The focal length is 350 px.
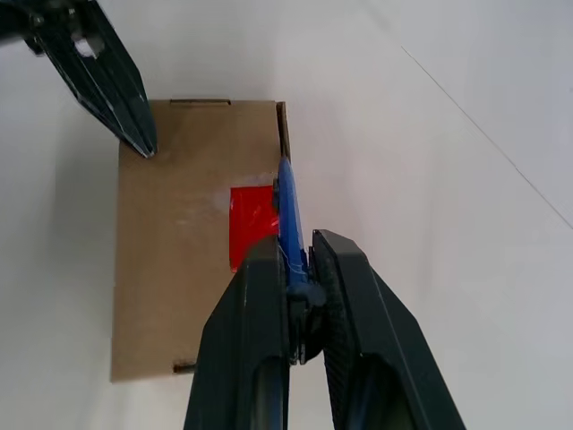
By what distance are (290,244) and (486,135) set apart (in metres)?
0.287

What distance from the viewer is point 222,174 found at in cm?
16.8

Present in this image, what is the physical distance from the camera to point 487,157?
29.5cm

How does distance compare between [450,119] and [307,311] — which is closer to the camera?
[307,311]

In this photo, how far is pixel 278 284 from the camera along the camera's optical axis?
67 millimetres

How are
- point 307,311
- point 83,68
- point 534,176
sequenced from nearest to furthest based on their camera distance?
point 307,311 → point 83,68 → point 534,176

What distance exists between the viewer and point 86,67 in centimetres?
15.2

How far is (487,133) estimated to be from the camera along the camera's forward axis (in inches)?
11.94

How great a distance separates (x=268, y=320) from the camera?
61 mm

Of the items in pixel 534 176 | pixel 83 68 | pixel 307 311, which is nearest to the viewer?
pixel 307 311

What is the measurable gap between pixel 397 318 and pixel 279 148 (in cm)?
12.4

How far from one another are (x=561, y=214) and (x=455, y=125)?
0.113m

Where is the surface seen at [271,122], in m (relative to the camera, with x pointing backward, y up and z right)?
(-0.181, 0.047, -0.004)

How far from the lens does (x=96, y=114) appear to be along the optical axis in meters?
0.158

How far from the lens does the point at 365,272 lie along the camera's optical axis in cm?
7.2

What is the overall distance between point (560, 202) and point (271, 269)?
32.4 cm

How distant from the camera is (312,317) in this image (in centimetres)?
7.0

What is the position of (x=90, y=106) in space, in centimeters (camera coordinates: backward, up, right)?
(-15.6, 4.8, -8.3)

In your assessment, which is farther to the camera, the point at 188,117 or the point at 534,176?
the point at 534,176

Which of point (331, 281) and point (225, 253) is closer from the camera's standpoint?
point (331, 281)

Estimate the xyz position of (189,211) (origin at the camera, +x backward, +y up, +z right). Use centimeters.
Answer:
(-16.0, 0.1, -4.1)

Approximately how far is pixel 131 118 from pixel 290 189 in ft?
0.307
